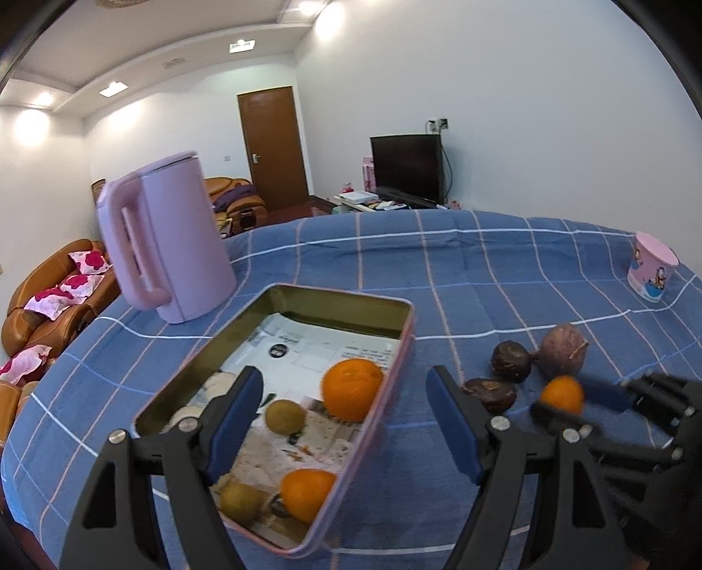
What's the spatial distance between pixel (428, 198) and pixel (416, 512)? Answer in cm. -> 171.1 cm
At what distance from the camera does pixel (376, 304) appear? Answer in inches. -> 9.2 in
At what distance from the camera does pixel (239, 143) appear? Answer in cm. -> 334.1 cm
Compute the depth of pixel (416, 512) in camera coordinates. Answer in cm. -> 11.7 cm
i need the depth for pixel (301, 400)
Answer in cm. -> 20.2 cm
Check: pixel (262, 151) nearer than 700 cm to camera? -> yes
